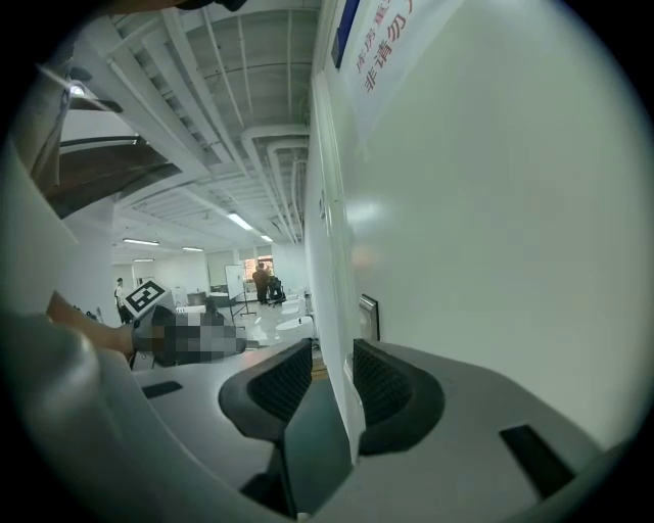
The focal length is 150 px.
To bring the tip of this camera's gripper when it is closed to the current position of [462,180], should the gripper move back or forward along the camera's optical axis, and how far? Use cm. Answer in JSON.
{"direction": "back", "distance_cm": 2.2}

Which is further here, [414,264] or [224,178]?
[224,178]

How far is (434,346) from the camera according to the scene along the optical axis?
0.430 feet

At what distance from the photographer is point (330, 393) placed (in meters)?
1.313

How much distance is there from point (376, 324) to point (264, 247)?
4175 millimetres

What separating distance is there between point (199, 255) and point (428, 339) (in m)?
4.947

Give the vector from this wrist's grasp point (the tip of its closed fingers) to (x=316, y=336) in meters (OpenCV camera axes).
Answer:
(-0.257, 1.264, 2.699)

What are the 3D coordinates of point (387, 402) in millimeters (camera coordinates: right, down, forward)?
(30, 71, 63)

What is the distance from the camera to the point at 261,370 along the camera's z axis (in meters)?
0.061

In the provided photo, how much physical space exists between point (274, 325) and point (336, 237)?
3.614m

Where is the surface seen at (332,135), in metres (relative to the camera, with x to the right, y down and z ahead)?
(0.008, -0.401, 0.384)

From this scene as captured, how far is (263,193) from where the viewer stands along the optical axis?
2.164m

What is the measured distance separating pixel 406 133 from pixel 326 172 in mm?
365

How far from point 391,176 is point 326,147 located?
37.8 cm

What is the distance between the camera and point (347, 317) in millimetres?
430

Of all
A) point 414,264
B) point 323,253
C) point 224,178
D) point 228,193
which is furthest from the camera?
point 228,193

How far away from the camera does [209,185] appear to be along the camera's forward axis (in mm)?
1507

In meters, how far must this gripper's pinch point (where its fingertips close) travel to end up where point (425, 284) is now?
0.117

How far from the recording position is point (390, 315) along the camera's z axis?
0.220 metres

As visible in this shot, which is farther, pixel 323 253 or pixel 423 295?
pixel 323 253

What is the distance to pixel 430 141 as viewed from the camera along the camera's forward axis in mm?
100

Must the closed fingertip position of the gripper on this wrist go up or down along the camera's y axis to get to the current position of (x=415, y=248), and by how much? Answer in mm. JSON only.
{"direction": "up", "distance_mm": 73}

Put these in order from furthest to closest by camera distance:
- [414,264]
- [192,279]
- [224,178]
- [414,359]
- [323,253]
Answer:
[192,279], [224,178], [323,253], [414,264], [414,359]

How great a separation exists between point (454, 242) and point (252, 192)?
2595 mm

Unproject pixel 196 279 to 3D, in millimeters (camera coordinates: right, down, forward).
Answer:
(-3657, 319, 3466)

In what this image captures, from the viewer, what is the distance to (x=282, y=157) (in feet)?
4.586

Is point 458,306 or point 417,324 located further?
point 417,324
